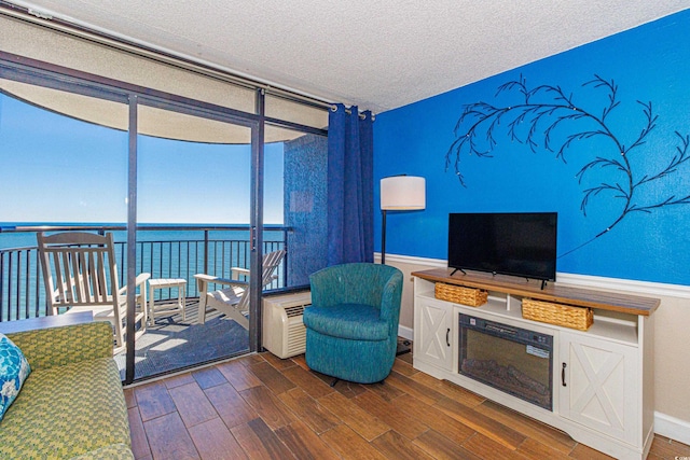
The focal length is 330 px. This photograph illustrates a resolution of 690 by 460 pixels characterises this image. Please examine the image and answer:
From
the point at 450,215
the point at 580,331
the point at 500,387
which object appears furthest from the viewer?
the point at 450,215

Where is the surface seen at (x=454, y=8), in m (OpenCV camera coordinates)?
(0.62, -1.26, 1.85)

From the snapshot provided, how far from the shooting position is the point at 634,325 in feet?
6.34

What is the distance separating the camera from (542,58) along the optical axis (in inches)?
95.0

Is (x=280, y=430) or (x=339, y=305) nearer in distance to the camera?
(x=280, y=430)

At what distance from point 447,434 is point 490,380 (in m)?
0.55

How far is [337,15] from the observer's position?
194 cm

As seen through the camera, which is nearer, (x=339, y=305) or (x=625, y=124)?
(x=625, y=124)

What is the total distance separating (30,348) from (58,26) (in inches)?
75.4

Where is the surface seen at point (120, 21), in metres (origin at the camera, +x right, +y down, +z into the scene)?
(-1.41, -1.31, 2.04)

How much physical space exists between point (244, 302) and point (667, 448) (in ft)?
9.88

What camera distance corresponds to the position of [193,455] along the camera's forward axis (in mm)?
1674

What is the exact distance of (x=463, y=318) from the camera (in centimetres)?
236

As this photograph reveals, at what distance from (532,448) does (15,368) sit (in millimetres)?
2482

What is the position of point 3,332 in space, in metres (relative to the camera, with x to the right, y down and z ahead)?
(-1.67, 0.50, 1.59)

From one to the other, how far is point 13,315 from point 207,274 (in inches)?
54.3

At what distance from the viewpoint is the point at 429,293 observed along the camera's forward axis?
272 centimetres

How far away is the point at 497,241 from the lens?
2432mm

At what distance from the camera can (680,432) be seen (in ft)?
6.05

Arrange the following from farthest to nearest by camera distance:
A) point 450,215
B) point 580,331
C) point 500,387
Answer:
point 450,215
point 500,387
point 580,331

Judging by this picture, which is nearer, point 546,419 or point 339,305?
point 546,419

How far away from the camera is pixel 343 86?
299cm

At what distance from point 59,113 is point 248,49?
134cm
